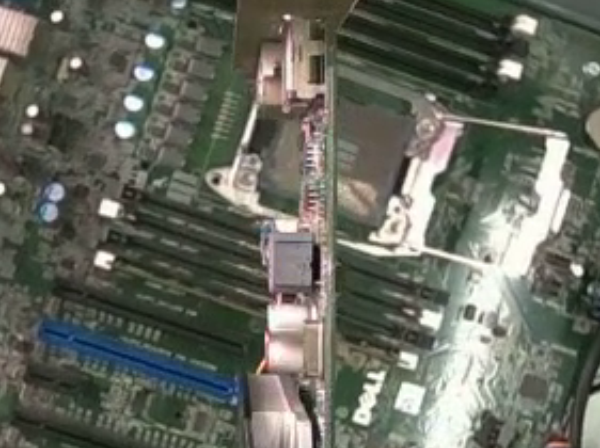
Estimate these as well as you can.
what depth is the motherboard @ (x=101, y=173) at
Answer:
approx. 37.3 cm
How far does the camera sit from the gpu @ (x=304, y=280)?
Answer:
approx. 14.8 cm
Is the spot at pixel (x=592, y=363) at a shallower depth than the spot at pixel (x=280, y=340)?
Answer:
no
Q: distance between the motherboard @ (x=101, y=173) and the gpu @ (x=304, y=280)?
Answer:
approx. 24.5 cm
What depth would a depth sensor at the camera report for the spot at pixel (x=18, y=103)?
Answer:
approx. 36.8 cm
